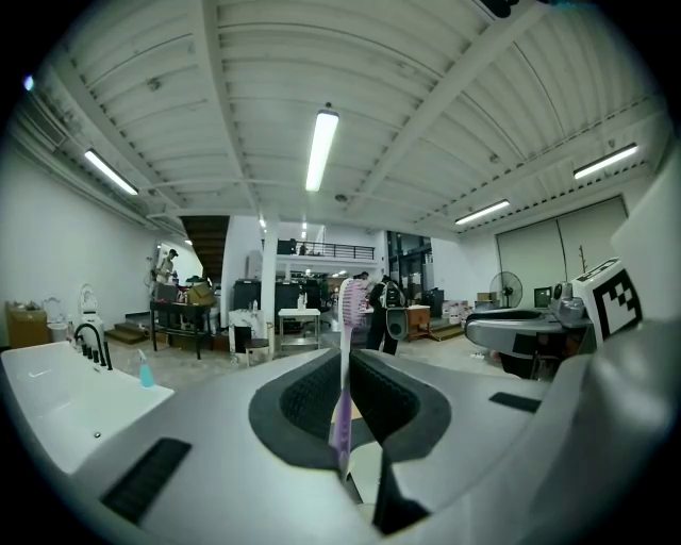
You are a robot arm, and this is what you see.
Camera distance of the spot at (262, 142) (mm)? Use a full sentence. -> Relative to the camera, the spot at (262, 142) sits at a depth of 1520mm.
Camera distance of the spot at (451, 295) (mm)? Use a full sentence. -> Relative to the camera, the spot at (451, 295) sits at a depth of 4525mm.
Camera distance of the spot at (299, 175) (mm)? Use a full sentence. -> Relative to the camera, the spot at (299, 175) sits at a depth of 2219mm.
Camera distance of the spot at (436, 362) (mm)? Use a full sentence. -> Relative to the camera, the spot at (436, 362) sits at a depth of 2098mm.
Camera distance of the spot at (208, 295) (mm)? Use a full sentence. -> Relative to the camera, the spot at (208, 295) sits at a depth of 2630mm.
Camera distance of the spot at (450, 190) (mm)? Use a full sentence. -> Relative to the camera, the spot at (450, 190) sits at a depth of 2354mm.
